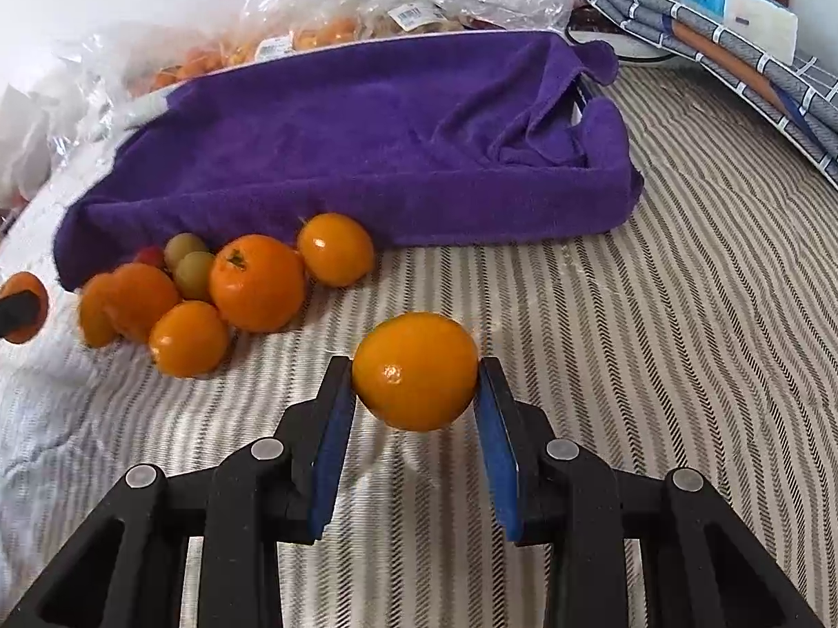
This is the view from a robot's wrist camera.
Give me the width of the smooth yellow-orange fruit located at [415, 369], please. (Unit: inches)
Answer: 1.3 inches
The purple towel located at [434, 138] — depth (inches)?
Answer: 9.7 inches
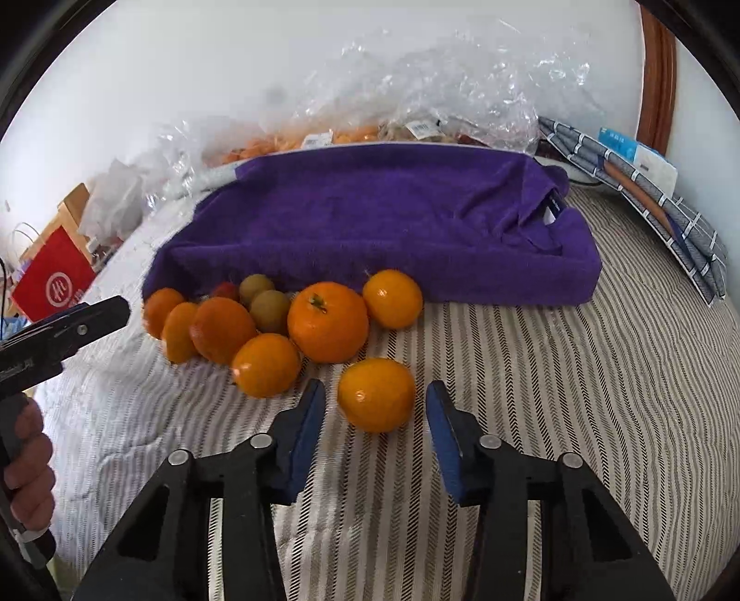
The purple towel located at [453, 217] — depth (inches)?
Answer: 8.5 inches
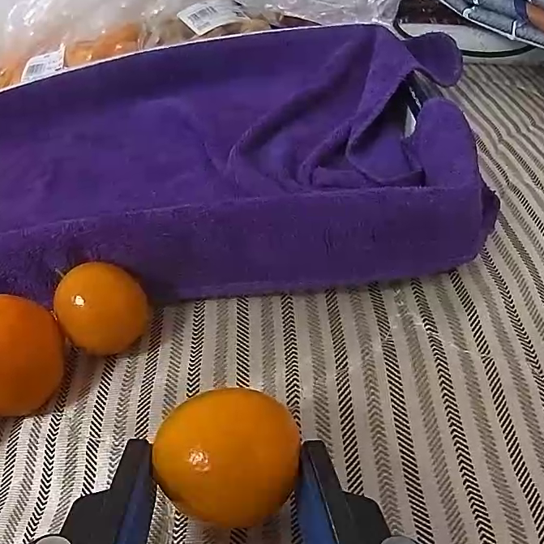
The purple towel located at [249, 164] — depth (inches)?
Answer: 8.9 inches
